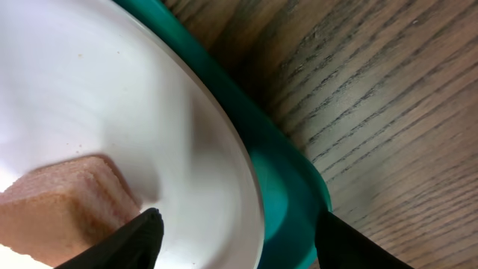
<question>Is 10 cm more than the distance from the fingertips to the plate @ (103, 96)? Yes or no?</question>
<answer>Yes</answer>
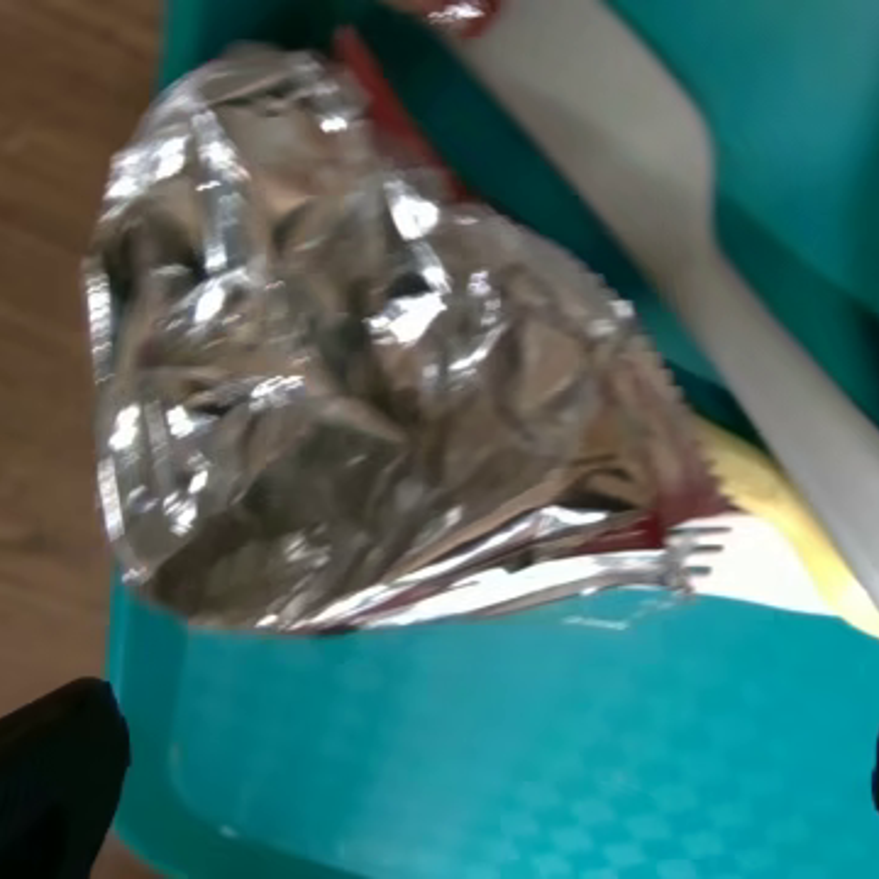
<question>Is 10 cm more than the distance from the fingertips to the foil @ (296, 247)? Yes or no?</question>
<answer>Yes</answer>
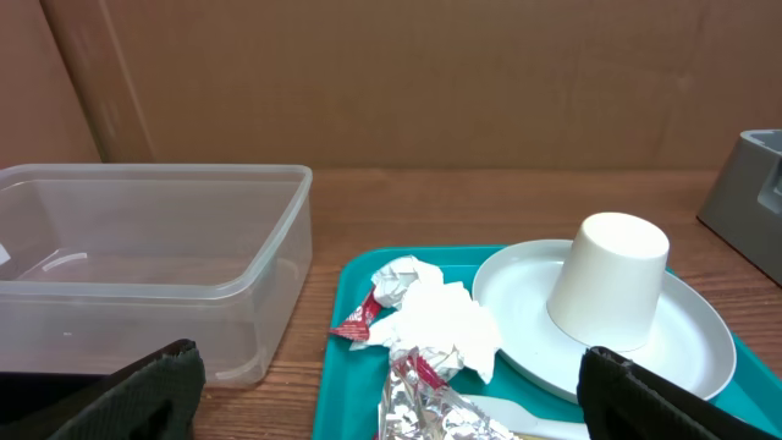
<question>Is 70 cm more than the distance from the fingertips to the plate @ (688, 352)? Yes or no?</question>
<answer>Yes</answer>
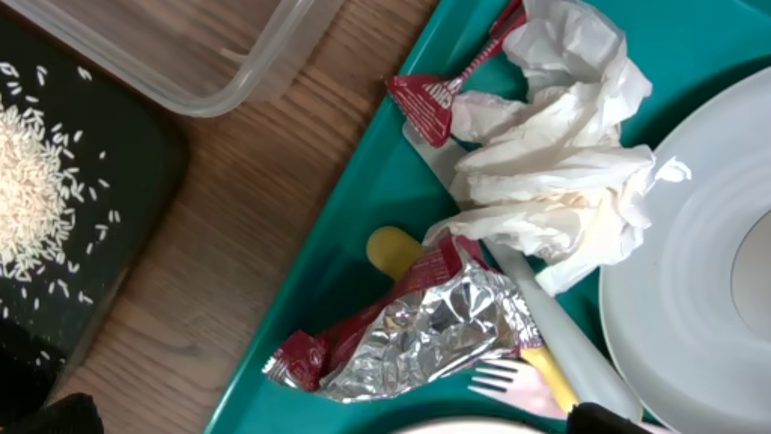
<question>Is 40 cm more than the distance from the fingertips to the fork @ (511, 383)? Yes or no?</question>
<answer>Yes</answer>
